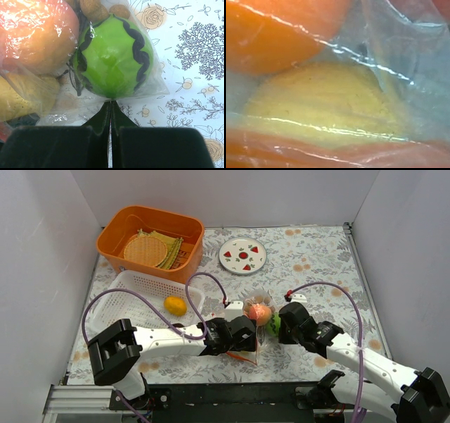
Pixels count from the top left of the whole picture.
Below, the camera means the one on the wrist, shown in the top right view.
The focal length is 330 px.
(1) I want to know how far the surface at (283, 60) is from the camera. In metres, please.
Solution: The camera is 0.145 metres from the surface at (283, 60).
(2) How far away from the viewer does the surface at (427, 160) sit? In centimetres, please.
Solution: That's 12.4 centimetres.
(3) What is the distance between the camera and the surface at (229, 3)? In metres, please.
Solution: It's about 0.130 metres away.
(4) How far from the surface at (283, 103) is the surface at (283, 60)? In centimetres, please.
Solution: About 1.9 centimetres.
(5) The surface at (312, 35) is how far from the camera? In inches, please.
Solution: 5.7 inches.
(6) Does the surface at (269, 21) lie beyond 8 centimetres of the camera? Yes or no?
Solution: Yes.
